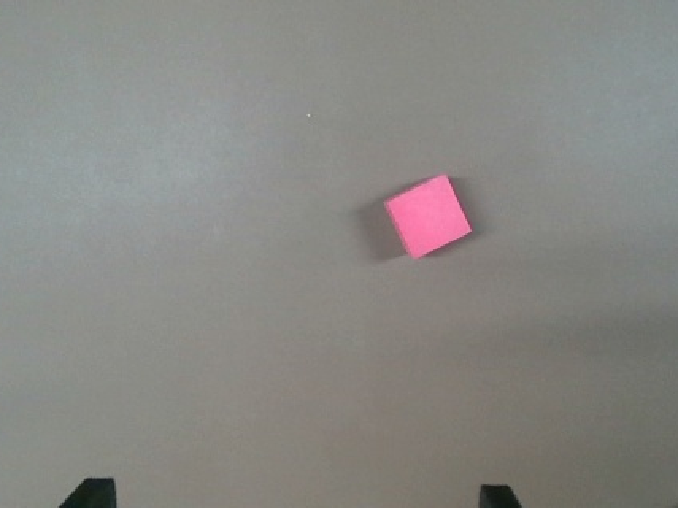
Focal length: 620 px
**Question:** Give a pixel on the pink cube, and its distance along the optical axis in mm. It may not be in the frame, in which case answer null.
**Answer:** [427, 215], 569 millimeters

